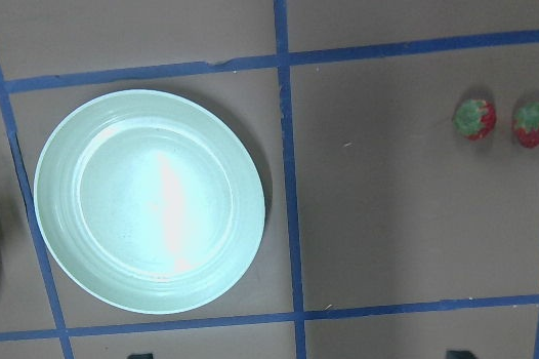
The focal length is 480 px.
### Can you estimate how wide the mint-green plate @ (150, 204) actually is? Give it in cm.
about 19.6 cm

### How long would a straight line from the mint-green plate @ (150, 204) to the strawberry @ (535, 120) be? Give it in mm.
about 326 mm

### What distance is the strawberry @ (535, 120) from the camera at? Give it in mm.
about 378 mm

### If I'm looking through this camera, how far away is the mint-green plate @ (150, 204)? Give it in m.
about 0.427 m

